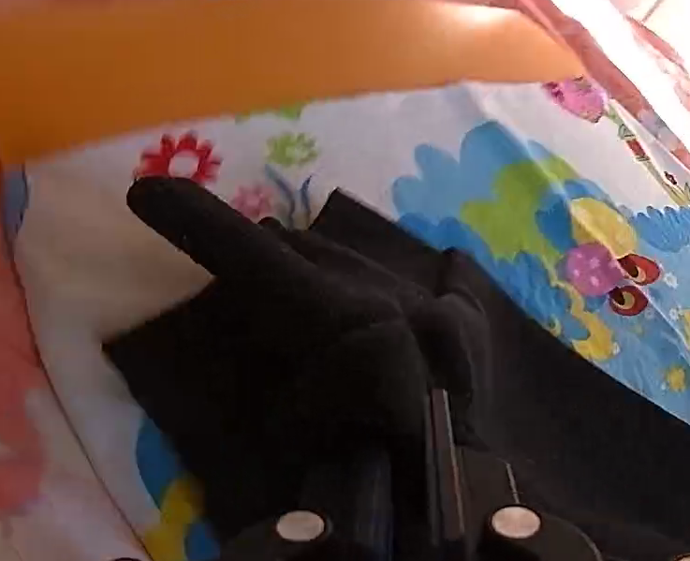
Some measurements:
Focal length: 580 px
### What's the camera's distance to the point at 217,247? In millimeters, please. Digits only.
171

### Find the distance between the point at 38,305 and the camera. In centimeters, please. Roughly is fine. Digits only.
21

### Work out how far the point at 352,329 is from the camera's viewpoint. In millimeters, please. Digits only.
155

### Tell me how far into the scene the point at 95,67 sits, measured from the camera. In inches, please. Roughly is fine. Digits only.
11

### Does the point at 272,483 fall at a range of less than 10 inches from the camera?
Yes.

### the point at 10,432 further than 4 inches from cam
Yes.

